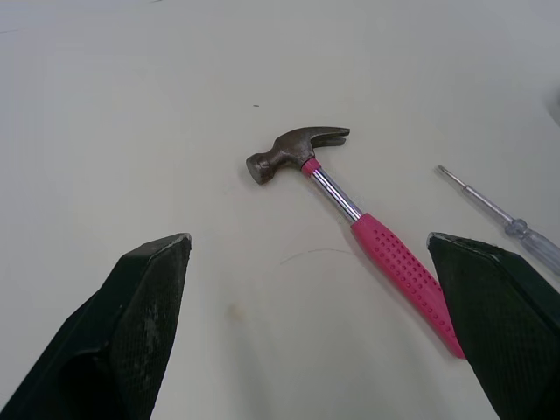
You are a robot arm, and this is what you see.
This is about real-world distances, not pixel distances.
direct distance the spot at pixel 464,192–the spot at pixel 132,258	23.8cm
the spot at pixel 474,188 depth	24.8cm
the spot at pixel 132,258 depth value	7.3cm
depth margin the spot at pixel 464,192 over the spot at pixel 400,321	3.5cm
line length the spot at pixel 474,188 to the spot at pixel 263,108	16.8cm
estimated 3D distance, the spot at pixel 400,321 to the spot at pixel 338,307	3.9cm
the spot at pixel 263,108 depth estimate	26.7cm
